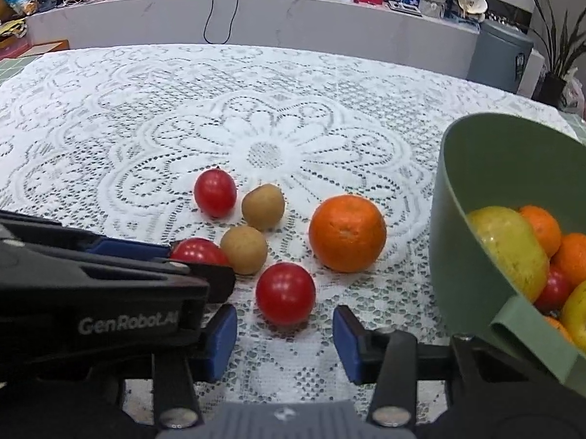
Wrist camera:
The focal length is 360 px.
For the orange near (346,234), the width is 4 centimeters.
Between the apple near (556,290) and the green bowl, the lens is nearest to the apple.
